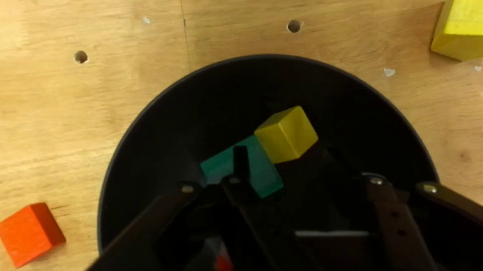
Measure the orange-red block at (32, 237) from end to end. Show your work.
True size: about 3.4 cm
Opposite edges: (17, 211), (42, 255)
Apparent size = sqrt((42 - 17)^2 + (255 - 211)^2) = 51 px
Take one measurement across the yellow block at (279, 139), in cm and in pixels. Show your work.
True size: about 3.1 cm
Opposite edges: (264, 149), (309, 122)
Apparent size = sqrt((309 - 264)^2 + (149 - 122)^2) = 52 px
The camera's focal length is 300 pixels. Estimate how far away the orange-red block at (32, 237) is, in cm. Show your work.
Depth = focal length * true size / apparent size = 300 * 3.4 / 51 = 20.0 cm
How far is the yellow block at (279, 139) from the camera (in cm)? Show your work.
Depth = focal length * true size / apparent size = 300 * 3.1 / 52 = 17.9 cm
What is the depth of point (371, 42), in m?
0.223
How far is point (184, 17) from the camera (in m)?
0.227
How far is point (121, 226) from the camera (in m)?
0.160
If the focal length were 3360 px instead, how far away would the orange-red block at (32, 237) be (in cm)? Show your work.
Depth = focal length * true size / apparent size = 3360 * 3.4 / 51 = 224.0 cm
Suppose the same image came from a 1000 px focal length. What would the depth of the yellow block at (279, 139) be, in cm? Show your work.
Depth = focal length * true size / apparent size = 1000 * 3.1 / 52 = 59.6 cm
